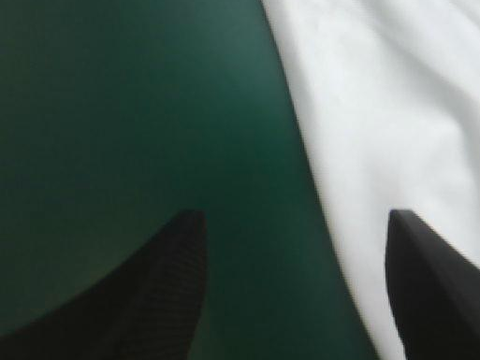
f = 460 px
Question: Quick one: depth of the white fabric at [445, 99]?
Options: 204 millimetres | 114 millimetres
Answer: 204 millimetres

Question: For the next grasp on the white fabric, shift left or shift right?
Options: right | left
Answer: right

